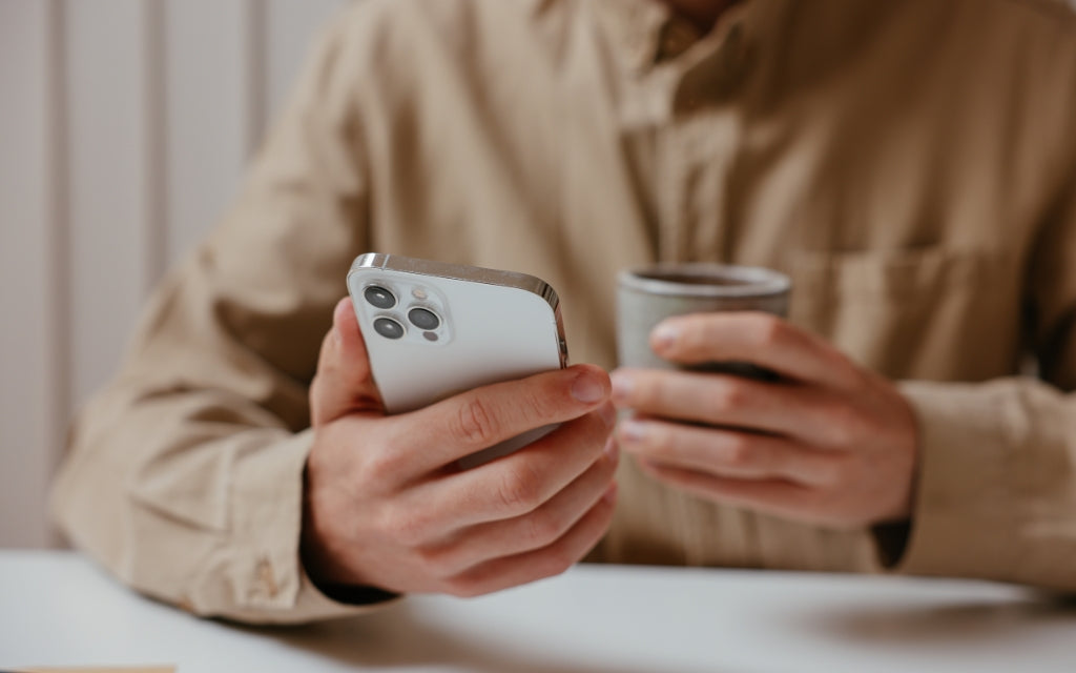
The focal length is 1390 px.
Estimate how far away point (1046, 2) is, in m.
0.841
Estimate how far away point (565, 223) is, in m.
0.793
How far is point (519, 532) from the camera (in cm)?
52.6
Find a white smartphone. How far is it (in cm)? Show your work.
Location: (453, 330)
Edges: (352, 301), (567, 359)
Size in pixels = √((567 − 352)² + (359 − 301)²) = 223 px
Actual size ≈ 7.5 cm
Distance = focal length × actual size ÷ size in pixels = 1390 × 7.5 ÷ 223 = 46.7 cm
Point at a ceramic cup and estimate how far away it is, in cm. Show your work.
Location: (691, 299)
Edges: (617, 320), (791, 287)
Size in pixels = √((791 − 617)² + (320 − 287)²) = 177 px
Actual size ≈ 7.5 cm
Distance = focal length × actual size ÷ size in pixels = 1390 × 7.5 ÷ 177 = 58.9 cm
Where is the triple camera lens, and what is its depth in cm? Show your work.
Location: (393, 324)
Edges: (363, 296), (436, 334)
Size in pixels = √((436 − 363)² + (334 − 296)²) = 82 px
Actual size ≈ 2.8 cm
Distance = focal length × actual size ÷ size in pixels = 1390 × 2.8 ÷ 82 = 47.5 cm
